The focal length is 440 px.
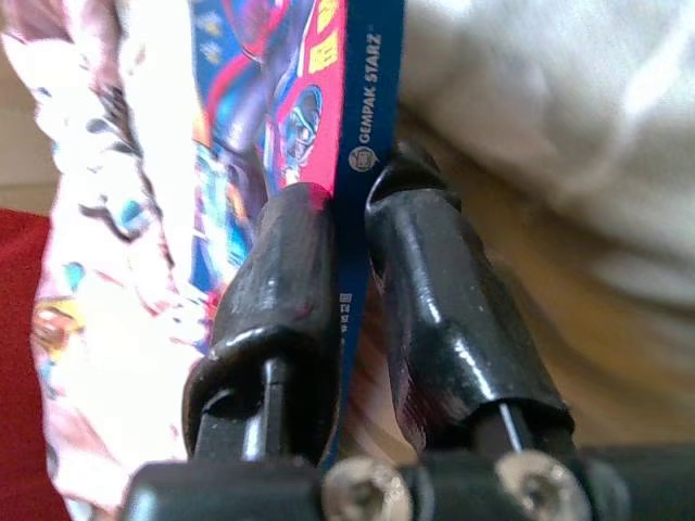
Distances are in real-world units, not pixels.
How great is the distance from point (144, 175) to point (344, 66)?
29.0cm

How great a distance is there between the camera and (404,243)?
6.6cm

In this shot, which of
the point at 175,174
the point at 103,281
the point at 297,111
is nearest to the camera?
the point at 297,111

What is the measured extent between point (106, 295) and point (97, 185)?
0.109 meters

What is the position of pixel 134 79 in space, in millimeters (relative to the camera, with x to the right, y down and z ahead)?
(-153, -131, 315)

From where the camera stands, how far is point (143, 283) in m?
0.325

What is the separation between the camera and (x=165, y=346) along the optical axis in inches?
11.32

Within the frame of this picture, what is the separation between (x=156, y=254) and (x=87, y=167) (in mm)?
160

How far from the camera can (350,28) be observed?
0.070 m

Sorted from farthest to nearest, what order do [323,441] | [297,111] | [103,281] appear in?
1. [103,281]
2. [297,111]
3. [323,441]

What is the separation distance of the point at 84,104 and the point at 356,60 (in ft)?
1.445

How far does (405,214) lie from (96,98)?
0.425 m

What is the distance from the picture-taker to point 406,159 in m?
0.077

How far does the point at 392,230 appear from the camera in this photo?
69mm

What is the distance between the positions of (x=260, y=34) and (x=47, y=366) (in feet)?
1.307

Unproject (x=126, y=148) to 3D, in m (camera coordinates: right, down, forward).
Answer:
(-0.180, -0.091, 0.357)

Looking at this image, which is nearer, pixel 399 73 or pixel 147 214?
pixel 399 73

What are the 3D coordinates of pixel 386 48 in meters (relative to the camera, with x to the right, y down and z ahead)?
(0.007, -0.035, 0.072)

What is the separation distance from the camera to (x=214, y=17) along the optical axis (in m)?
0.172

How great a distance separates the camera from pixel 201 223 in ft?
0.857

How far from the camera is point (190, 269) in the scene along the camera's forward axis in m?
0.284

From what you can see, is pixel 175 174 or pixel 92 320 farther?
pixel 92 320
